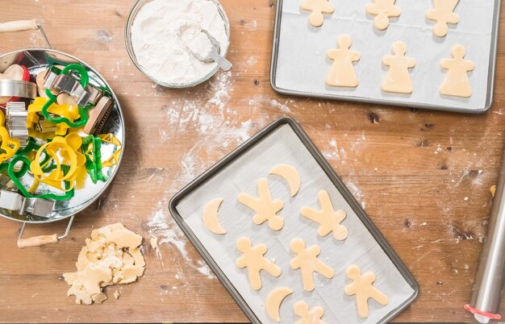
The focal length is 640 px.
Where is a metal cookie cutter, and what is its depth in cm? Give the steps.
Position in the image: (72, 87)
Edges: (46, 75), (98, 101)
Size in pixels = sqrt((98 - 46)**2 + (101 - 75)**2) = 58 px
True size ~ 8.5 cm
Distance from the camera = focal length * true size / size in pixels = 640 * 8.5 / 58 = 93.8 cm
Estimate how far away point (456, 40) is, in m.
1.02
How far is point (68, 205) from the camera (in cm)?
100.5
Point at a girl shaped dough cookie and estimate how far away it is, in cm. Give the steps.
Position in the image: (398, 70)
Edges: (398, 41), (398, 93)
Size in pixels = 93 - 41 = 52 px
True size ~ 8.1 cm
Distance from the camera = focal length * true size / size in pixels = 640 * 8.1 / 52 = 99.7 cm
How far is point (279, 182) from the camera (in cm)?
101.4
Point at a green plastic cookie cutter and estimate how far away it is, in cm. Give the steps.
Position in the image: (22, 174)
Edges: (7, 167), (71, 197)
Size in pixels = sqrt((71 - 7)**2 + (197 - 167)**2) = 71 px
True size ~ 10.7 cm
Distance from the camera = focal length * true size / size in pixels = 640 * 10.7 / 71 = 96.5 cm
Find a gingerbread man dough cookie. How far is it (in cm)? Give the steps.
Position in the image: (308, 263)
Edges: (294, 238), (313, 289)
Size in pixels = sqrt((313 - 294)**2 + (289 - 238)**2) = 54 px
True size ~ 8.5 cm
Distance from the camera = focal length * true size / size in pixels = 640 * 8.5 / 54 = 100.7 cm
